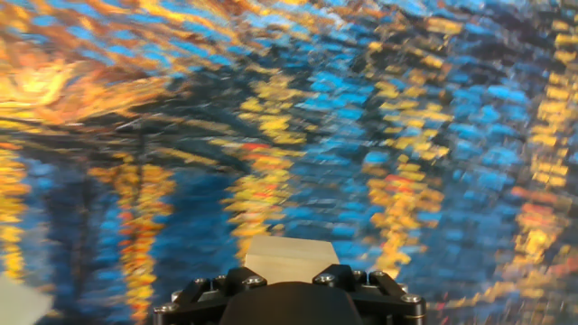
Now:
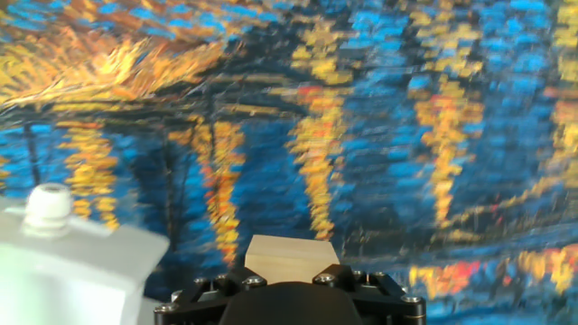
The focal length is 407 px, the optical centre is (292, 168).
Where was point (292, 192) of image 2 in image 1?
[220, 254]
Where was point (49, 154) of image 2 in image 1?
out of view
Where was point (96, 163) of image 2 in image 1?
[5, 188]
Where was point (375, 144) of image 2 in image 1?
[319, 216]
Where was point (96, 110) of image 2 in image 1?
[14, 130]
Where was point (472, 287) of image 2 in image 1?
out of view
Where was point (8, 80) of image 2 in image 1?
out of view
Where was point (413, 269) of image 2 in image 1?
out of view
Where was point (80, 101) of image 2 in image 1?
out of view
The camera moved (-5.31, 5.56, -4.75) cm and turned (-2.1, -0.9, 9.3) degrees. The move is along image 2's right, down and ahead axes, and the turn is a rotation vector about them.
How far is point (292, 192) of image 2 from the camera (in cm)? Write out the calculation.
Match in image 1: (220, 254)
Lens distortion: small
Corrected for the turn = (220, 254) rotated by (2.1, 0.9, -9.3) degrees = (241, 248)
Disparity in y = 248 - 192 = 56 px
Pixels from centre = 248 - 168 = 80 px
Depth = (focal length * move down - pixels from centre * move ahead) / disparity = (407 * 5.56 - 80 * (-4.75)) / 56 = (2262.92 - (-380)) / 56 = 2642.92 / 56 = 47.2 cm
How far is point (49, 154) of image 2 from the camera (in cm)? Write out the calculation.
Match in image 1: out of view, so can't triangulate
Depth ~ 45.5 cm
